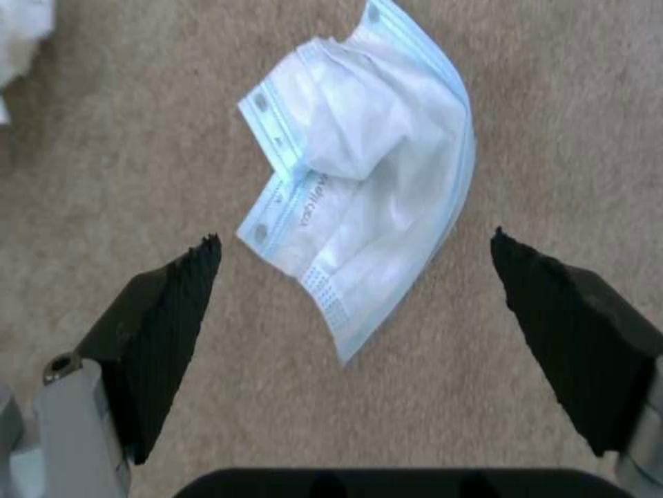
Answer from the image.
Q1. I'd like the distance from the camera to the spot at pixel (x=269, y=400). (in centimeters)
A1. approx. 16.7 cm

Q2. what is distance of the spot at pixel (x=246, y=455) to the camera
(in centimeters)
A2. approx. 16.4 cm

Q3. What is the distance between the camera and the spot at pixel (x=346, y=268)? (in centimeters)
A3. approx. 15.9 cm

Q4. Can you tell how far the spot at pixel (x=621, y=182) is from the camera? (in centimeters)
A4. approx. 18.1 cm

